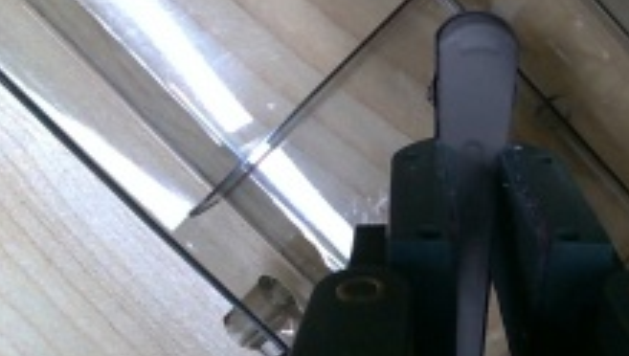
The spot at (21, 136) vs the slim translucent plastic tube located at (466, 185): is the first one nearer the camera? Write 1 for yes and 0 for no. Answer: 0
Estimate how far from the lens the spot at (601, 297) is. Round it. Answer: roughly 7 cm
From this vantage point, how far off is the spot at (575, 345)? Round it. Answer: roughly 7 cm
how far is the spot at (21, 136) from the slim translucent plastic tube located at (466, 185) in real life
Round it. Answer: roughly 10 cm
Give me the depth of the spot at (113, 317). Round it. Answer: roughly 15 cm
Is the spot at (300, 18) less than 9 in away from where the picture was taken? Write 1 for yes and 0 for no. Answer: 1
